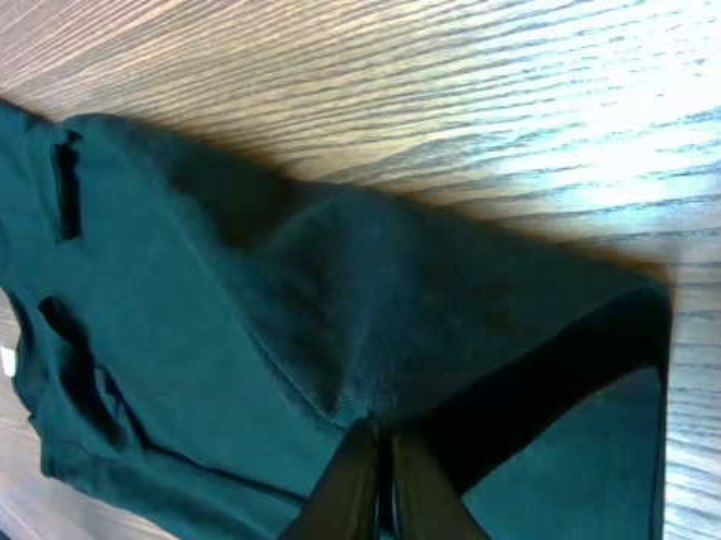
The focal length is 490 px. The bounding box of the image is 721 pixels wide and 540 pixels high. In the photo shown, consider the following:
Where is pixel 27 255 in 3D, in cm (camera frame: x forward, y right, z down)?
(48.0, -31.9, -1.4)

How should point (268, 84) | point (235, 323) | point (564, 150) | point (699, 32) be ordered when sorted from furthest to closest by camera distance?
point (235, 323) > point (268, 84) > point (564, 150) > point (699, 32)

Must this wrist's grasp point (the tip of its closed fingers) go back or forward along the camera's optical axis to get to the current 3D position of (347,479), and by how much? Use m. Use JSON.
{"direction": "back", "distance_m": 0.027}

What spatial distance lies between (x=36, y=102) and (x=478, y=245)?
399 mm

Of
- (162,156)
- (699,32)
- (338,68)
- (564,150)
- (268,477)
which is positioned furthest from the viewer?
(268,477)

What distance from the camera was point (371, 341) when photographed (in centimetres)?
21.0

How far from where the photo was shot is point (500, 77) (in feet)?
0.607

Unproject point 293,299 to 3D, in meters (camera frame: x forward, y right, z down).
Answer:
(0.236, -0.032, 0.014)

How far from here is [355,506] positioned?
0.202 ft

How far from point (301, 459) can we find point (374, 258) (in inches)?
6.51

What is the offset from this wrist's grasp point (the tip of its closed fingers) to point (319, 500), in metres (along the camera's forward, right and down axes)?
(-0.032, -0.010, -0.005)

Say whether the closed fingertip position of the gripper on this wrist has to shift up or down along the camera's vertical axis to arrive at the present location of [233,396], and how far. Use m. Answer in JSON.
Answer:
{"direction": "down", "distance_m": 0.053}

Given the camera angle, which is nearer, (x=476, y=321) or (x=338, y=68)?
(x=476, y=321)

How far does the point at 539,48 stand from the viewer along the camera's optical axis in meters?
0.174

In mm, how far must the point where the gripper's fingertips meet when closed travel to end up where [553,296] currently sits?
114

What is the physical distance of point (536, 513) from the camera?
0.725ft

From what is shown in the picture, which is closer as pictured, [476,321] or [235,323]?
[476,321]

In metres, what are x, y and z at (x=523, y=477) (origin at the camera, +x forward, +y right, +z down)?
(0.220, 0.075, 0.096)

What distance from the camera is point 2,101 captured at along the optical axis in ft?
1.463

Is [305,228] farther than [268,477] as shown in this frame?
No

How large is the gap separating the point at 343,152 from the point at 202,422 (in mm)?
245

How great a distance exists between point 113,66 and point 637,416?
367mm

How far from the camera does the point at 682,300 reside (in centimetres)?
16.6

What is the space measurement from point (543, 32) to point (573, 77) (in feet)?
0.065

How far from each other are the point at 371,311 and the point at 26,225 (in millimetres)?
405

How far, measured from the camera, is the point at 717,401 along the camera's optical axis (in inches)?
6.57

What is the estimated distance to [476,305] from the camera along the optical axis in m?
0.194
